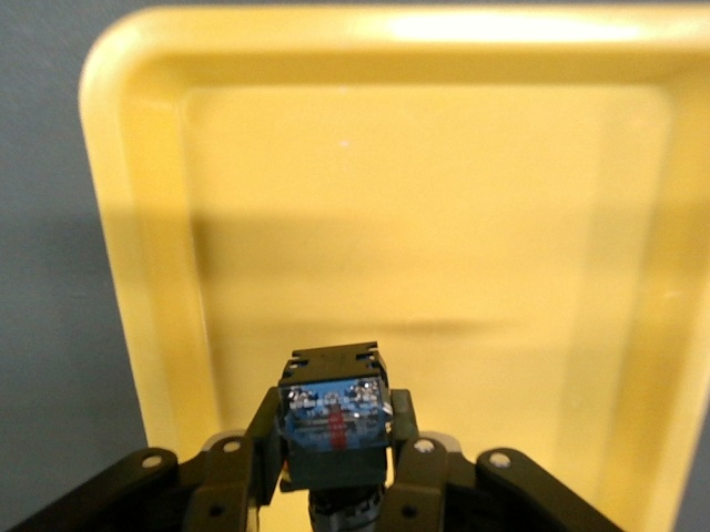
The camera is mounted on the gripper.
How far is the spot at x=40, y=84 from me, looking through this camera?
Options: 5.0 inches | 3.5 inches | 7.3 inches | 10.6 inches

7.3 inches

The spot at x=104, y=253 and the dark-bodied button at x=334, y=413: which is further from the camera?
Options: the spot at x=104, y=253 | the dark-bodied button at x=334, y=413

the spot at x=104, y=253

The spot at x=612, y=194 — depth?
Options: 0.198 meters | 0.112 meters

0.198 meters

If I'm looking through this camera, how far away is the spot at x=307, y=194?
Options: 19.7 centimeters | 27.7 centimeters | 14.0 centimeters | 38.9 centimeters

19.7 centimeters

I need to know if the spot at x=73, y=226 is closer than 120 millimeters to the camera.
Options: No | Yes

No

